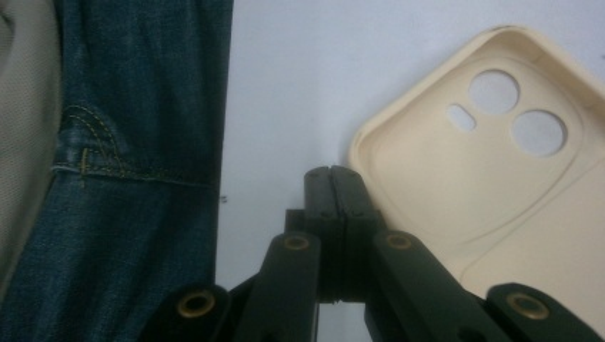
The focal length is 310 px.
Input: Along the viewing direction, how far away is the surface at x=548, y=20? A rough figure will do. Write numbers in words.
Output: Twelve centimetres.
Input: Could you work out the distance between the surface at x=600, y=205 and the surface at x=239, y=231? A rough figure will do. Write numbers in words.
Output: Thirteen centimetres.
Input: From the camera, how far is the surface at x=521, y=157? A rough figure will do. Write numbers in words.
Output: Eleven centimetres.
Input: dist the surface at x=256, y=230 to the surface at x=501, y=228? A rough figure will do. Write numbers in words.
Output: Nine centimetres.
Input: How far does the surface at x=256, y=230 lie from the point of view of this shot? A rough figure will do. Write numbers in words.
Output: Twelve centimetres.
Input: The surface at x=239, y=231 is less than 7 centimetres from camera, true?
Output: No.
